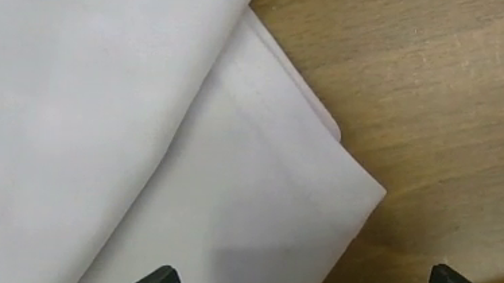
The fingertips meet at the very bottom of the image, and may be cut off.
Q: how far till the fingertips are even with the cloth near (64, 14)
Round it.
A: 0.07 m from the fingertips.
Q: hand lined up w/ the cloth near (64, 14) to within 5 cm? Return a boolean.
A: false
